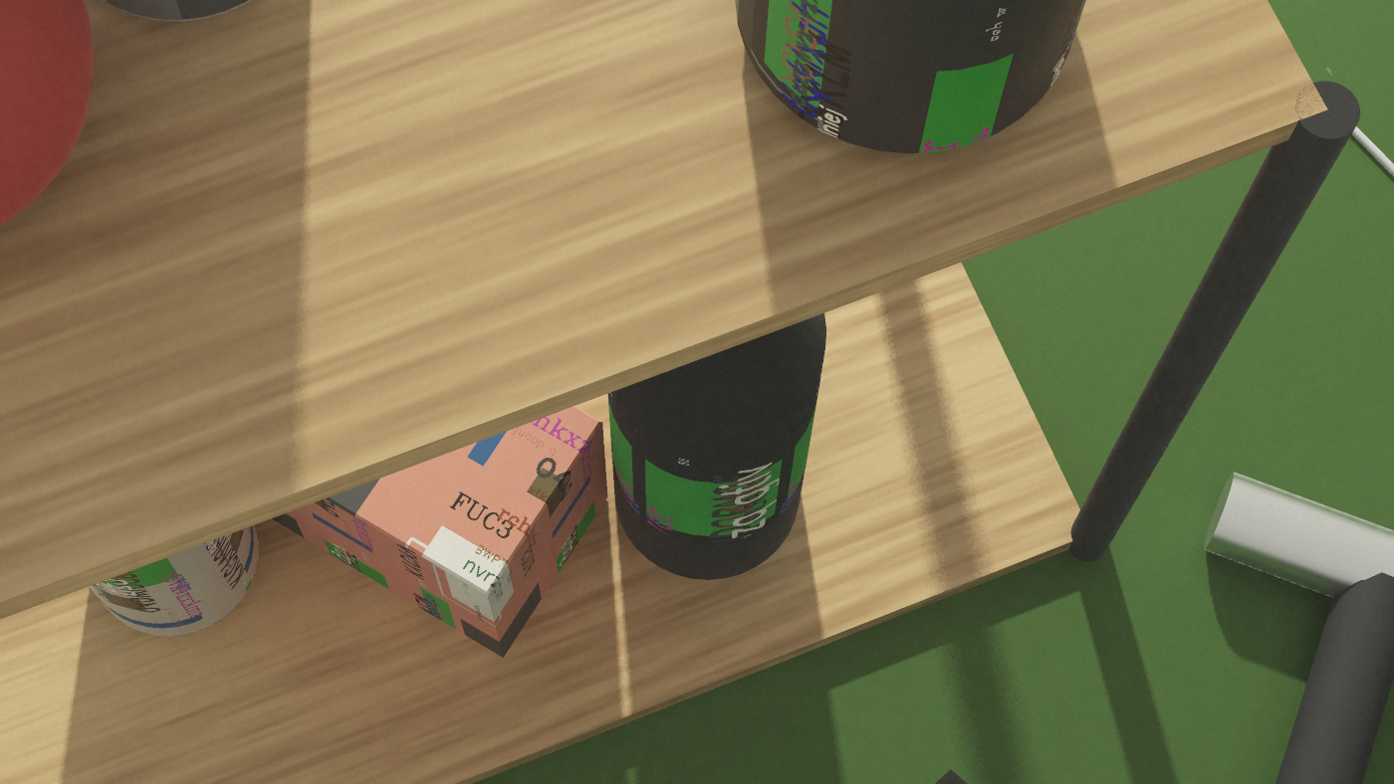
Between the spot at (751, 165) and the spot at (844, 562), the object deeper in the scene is the spot at (844, 562).
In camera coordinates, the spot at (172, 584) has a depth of 71.3 cm.
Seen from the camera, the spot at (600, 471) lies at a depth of 74.9 cm.
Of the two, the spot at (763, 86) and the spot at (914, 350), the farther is the spot at (914, 350).
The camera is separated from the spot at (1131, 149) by 49.8 cm.
